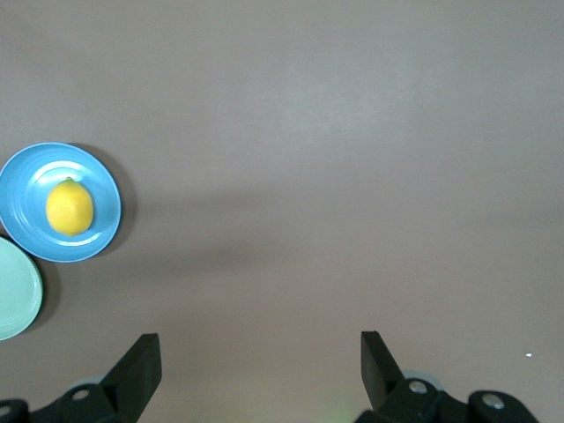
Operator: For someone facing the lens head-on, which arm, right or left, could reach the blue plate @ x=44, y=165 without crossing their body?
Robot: right
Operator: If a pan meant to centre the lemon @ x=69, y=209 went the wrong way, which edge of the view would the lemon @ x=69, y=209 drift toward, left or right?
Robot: left
